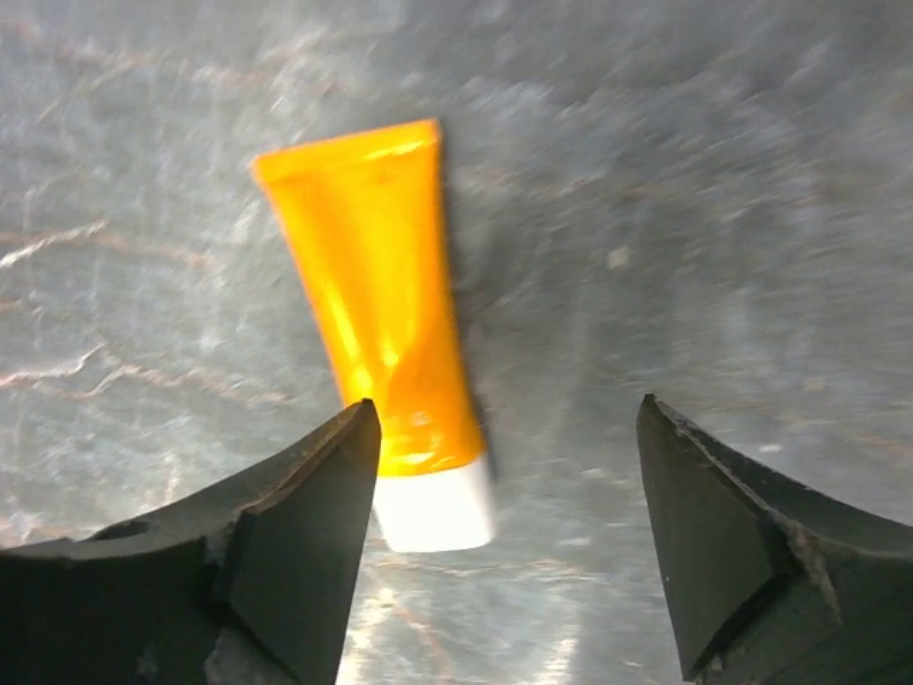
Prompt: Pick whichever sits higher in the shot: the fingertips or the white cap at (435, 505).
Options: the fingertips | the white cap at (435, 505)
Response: the fingertips

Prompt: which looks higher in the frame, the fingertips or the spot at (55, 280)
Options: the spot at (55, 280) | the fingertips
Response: the spot at (55, 280)

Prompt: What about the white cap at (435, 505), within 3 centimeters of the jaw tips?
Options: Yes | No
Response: No

